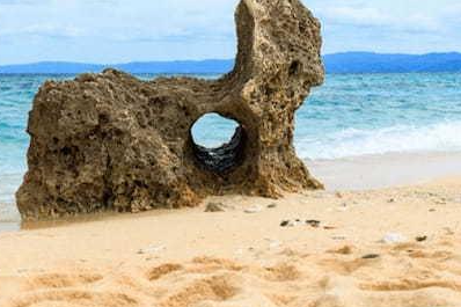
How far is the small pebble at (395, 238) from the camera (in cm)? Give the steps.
Edges: (379, 239), (408, 238)
Actual size ≈ 18.1 cm
Apparent size = √((408 - 379)² + (239 - 238)²) = 29 px
Focal length ≈ 740 px
Distance from the camera = focal length · actual size / apparent size = 740 · 18.1 / 29 = 461.9 cm
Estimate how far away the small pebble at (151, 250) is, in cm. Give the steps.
Edges: (137, 253), (165, 247)
Actual size ≈ 19.0 cm
Apparent size = √((165 - 137)² + (253 - 247)²) = 29 px
Distance from the camera = focal length · actual size / apparent size = 740 · 19.0 / 29 = 484.8 cm
